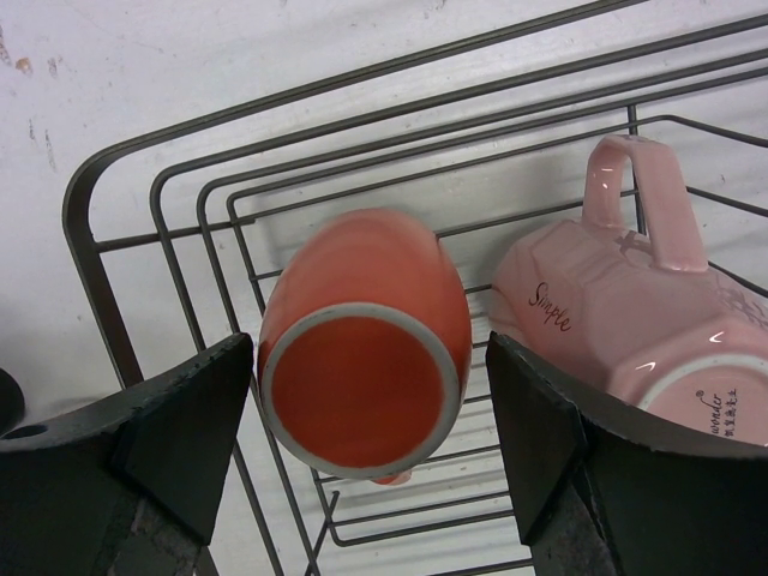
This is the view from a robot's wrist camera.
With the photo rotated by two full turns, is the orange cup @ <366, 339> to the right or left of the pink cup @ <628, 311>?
Left.
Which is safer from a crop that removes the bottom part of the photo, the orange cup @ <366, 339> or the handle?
The handle.
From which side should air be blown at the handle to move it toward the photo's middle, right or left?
Right.
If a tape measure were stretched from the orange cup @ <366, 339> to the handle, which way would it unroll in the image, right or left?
Right.
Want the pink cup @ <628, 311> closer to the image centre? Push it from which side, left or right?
Right.
